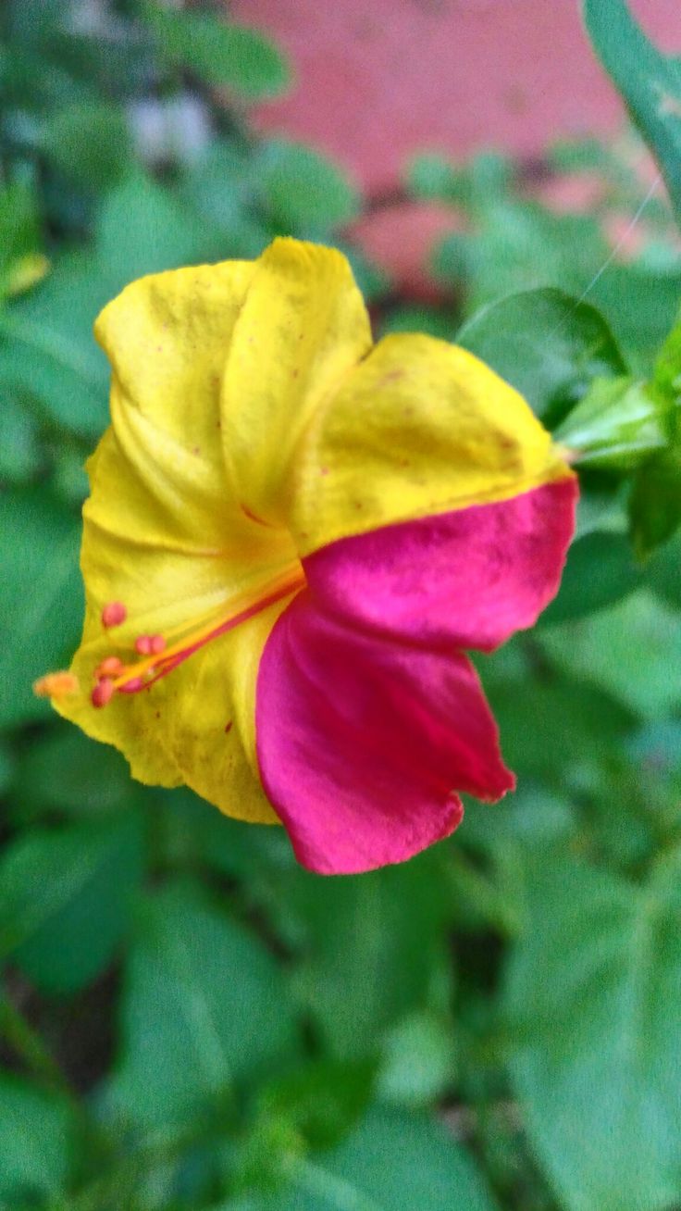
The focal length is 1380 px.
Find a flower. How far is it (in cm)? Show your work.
Pixel: (305, 554)
Opposite edges: (262, 258), (358, 868)
Size in the image = √((358 − 262)² + (868 − 258)²) = 618 px
Physical size ≈ 3.2 cm
Depth = focal length × physical size / size in the image = 1380 × 3.2 / 618 = 7.1 cm
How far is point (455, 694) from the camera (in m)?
0.064
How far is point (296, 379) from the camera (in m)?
0.071
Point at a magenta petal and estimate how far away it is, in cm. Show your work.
Pixel: (368, 742)
Opposite edges: (274, 628), (445, 836)
Size in the image = √((445 − 274)² + (836 − 628)²) = 269 px
Physical size ≈ 1.4 cm
Depth = focal length × physical size / size in the image = 1380 × 1.4 / 269 = 7.2 cm
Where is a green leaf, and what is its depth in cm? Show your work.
Pixel: (195, 1010)
Opposite edges: (173, 1119), (215, 911)
Size in the image = √((215 − 173)² + (1119 − 911)²) = 212 px
Physical size ≈ 2.0 cm
Depth = focal length × physical size / size in the image = 1380 × 2.0 / 212 = 13.0 cm
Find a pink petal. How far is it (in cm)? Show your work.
Pixel: (452, 572)
Opposite edges: (317, 604), (569, 543)
Size in the image = √((569 − 317)² + (604 − 543)²) = 259 px
Physical size ≈ 1.2 cm
Depth = focal length × physical size / size in the image = 1380 × 1.2 / 259 = 6.4 cm
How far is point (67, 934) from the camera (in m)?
0.139
